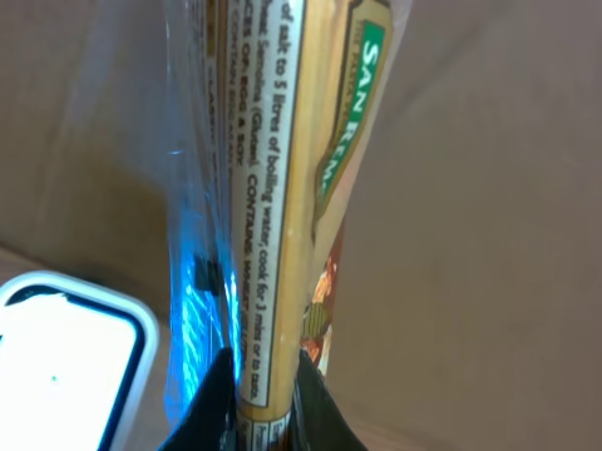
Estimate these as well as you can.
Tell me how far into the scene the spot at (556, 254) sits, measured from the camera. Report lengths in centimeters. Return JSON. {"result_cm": 25.3}
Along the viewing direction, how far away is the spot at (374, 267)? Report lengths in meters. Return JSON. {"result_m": 0.275}
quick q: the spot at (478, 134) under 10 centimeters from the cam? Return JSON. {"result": false}
